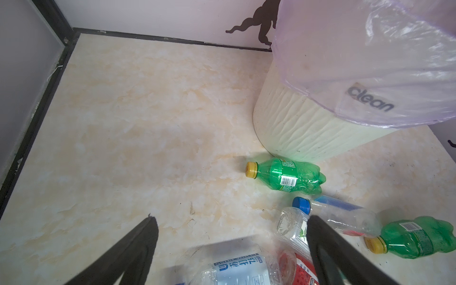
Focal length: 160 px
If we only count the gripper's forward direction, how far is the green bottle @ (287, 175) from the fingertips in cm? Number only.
17.9
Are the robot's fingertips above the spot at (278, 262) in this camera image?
yes
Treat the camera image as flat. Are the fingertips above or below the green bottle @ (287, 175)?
below
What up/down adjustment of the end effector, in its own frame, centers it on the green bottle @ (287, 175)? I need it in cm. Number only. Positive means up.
-11.4
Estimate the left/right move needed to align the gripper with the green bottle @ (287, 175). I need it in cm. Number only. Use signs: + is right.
+11.2
